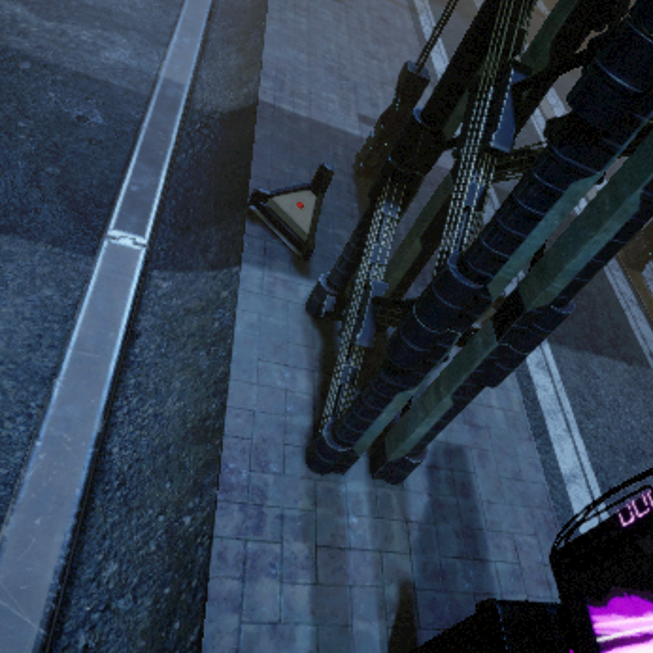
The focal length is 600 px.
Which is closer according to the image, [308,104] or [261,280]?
[261,280]

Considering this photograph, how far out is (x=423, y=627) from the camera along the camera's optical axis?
23.3 feet

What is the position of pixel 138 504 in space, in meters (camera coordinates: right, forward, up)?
(-2.21, 7.70, -2.12)

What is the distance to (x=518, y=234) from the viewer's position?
483 centimetres

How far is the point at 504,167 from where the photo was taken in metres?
6.98

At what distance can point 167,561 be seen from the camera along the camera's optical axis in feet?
23.4

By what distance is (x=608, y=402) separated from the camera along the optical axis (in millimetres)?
11009

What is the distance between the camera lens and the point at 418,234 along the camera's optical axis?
8244mm

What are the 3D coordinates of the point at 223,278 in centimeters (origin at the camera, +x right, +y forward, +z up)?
(-159, 983, 80)

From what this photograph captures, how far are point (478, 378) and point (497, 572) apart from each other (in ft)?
10.2

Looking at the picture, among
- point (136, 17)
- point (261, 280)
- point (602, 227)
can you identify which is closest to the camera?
point (602, 227)

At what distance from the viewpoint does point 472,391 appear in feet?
21.6

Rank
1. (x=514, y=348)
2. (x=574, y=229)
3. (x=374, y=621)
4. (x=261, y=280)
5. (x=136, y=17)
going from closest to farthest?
(x=574, y=229)
(x=514, y=348)
(x=374, y=621)
(x=261, y=280)
(x=136, y=17)

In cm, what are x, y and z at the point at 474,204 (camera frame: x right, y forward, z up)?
(140, 548, 115)

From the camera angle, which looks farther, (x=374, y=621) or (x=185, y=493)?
(x=185, y=493)

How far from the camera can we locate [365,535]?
297 inches

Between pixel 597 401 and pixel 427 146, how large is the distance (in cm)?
659

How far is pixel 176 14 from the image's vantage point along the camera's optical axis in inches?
636

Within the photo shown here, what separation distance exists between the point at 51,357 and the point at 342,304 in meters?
4.09

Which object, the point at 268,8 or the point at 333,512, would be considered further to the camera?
the point at 268,8

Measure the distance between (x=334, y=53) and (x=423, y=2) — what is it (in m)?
8.52

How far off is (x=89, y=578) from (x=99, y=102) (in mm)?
9331

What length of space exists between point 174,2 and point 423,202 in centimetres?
947
